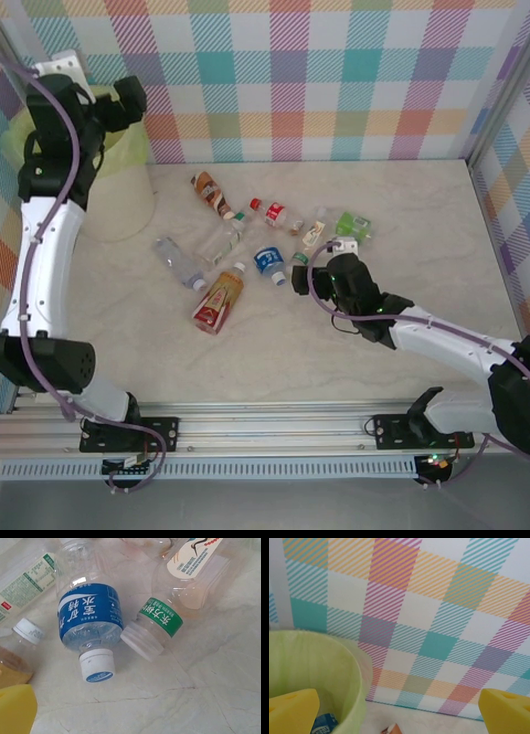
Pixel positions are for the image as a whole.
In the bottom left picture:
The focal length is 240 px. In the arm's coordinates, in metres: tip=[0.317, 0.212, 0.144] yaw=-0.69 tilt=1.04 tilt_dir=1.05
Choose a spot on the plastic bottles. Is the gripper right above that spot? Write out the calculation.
Plastic bottles: pixel (89, 618)
Where the gripper would land: (192, 725)
Offset right in the picture ≈ -0.077 m
Offset up in the picture ≈ 0.084 m
Picture right, in the arm's axes = (cos(yaw), sin(yaw)) = (cos(-0.69), sin(-0.69)) = (0.771, -0.637)
Picture up, in the arm's axes = (-sin(yaw), cos(yaw)) = (0.637, 0.771)
Move = offset right × picture right + offset up × picture up = -0.077 × (0.771, -0.637) + 0.084 × (0.637, 0.771) = (-0.006, 0.114) m
Goal = tip + move = (0.317, 0.212) + (-0.006, 0.114) = (0.311, 0.326) m
Length of the move = √((-0.006)² + 0.114²) = 0.114 m
Lined up (within 0.02 m)? 0.114 ≥ 0.02, so no
